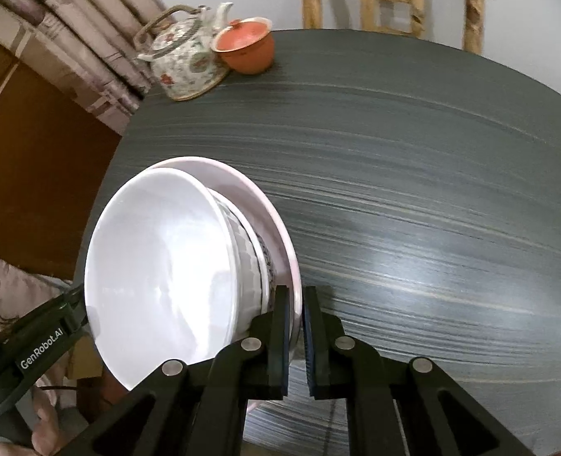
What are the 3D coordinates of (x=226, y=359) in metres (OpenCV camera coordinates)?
(-0.017, 0.041, 0.071)

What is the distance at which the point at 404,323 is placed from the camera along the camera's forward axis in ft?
0.657

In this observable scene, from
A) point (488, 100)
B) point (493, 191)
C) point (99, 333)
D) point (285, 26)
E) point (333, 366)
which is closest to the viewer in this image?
point (333, 366)

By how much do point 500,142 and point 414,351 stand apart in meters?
0.261

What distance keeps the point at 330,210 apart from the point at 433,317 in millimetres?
145

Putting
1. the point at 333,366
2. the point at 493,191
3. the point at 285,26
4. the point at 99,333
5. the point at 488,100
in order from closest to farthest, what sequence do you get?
the point at 333,366 → the point at 99,333 → the point at 493,191 → the point at 488,100 → the point at 285,26

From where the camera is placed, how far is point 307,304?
10.2 cm

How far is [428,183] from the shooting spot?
226mm

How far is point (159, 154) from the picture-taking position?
1.107ft

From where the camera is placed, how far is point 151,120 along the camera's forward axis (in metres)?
0.370

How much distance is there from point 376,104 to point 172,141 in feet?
0.930

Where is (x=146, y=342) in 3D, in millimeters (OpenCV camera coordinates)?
(-86, 72, 134)

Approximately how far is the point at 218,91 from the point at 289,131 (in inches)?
6.04

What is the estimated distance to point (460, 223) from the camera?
0.206 m

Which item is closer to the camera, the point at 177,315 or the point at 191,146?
the point at 177,315

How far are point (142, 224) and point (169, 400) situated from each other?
0.389ft

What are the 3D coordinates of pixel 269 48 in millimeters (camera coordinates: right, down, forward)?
(-18, -246, 286)

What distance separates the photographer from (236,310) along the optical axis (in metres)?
0.096

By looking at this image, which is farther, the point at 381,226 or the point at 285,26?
the point at 285,26

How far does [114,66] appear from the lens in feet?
1.686

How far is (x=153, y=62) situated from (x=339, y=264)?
381 mm

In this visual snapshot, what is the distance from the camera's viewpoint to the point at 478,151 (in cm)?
21.6
